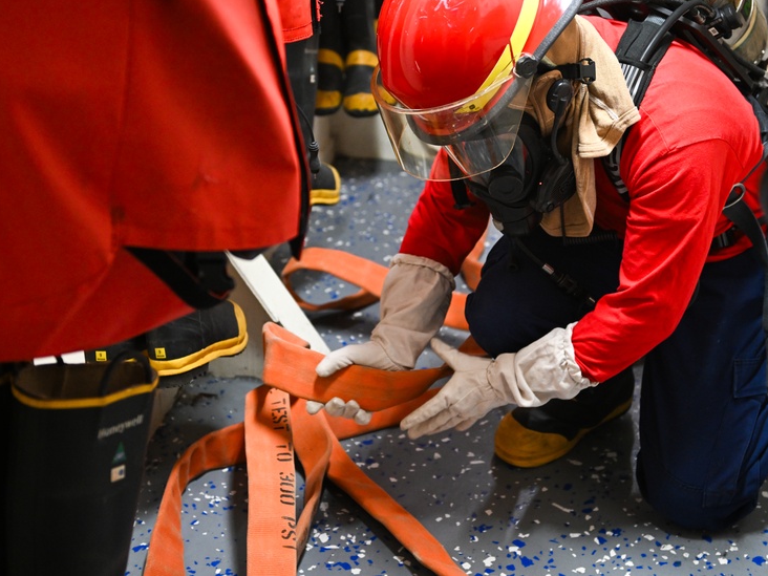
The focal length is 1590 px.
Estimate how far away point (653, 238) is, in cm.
219.7
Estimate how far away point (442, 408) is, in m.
2.359
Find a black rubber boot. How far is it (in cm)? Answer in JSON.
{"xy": [358, 33], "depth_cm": 336.8}
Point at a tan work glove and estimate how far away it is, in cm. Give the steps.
Location: (499, 382)
Endpoints: (401, 422), (573, 357)
Span in pixels = √((573 − 401)² + (422 − 357)²) = 184 px
Actual span ≈ 27.0 cm
Distance from the camera = focal length × actual span / span in pixels = 1590 × 27.0 / 184 = 233.3 cm
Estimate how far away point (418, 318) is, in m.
2.478
